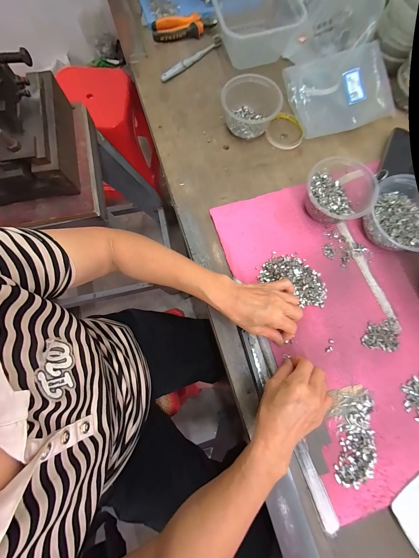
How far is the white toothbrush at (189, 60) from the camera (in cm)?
51.5
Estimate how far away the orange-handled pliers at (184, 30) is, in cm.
52.9
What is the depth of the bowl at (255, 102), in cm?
45.0
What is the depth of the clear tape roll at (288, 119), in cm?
47.7
